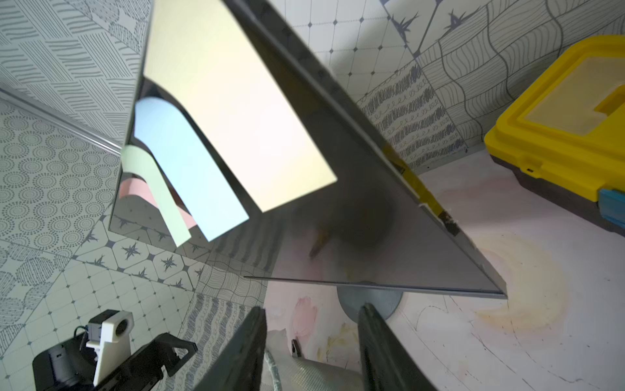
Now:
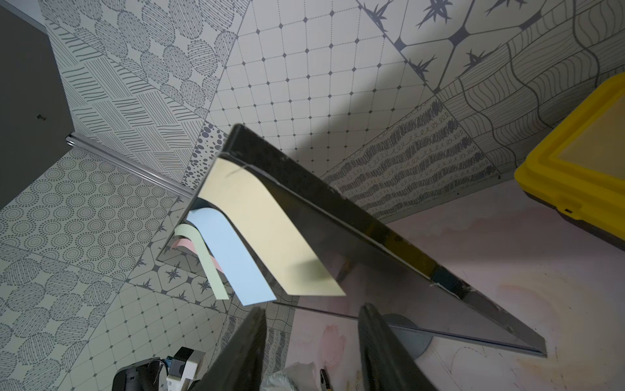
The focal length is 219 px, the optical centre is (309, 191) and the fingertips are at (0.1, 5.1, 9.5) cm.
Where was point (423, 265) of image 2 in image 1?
[413, 183]
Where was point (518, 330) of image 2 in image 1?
[487, 269]
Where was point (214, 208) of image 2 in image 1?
[168, 99]
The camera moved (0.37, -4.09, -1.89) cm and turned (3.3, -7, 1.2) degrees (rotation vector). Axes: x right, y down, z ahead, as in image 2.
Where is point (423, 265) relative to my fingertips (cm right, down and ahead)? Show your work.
Match in image 1: (413, 183)
Lens distortion: small, but non-square pixels can throw off triangulation
Estimated depth: about 13.6 cm
Right of the camera: about 7.1 cm
Down from the camera: about 4.3 cm
Offset = (right, down, depth) - fingertips = (7.1, 4.3, 13.6) - (0.1, 5.1, 9.5) = (7.0, -0.8, 4.1) cm
Would closing now pinch that exact spot? no
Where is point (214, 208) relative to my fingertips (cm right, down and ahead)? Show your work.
Match in image 1: (168, 99)
Lens distortion: small
Corrected for the turn = (168, 99) rotated by (-3.3, 7, -1.2) degrees = (204, 121)
Disparity in y = 121 - 208 = -87 px
Pixels from centre = 121 - 191 = -70 px
Depth = (focal length * move down - pixels from centre * move ahead) / disparity = (219 * (-4.09) - (-70) * (-1.89)) / (-87) = (-895.71 - 132.3) / (-87) = -1028.01 / (-87) = 11.8 cm
Right of the camera = (x - centre x) * depth / focal length = (214 - 309) * 11.8 / 219 = -5.1 cm
Down from the camera = (y - centre y) * depth / focal length = (208 - 191) * 11.8 / 219 = 0.9 cm
Offset = (right, down, depth) - fingertips = (-5.1, 0.9, 11.8) - (0.1, 5.1, 9.5) = (-5.2, -4.2, 2.3) cm
Would closing now pinch that exact spot? no
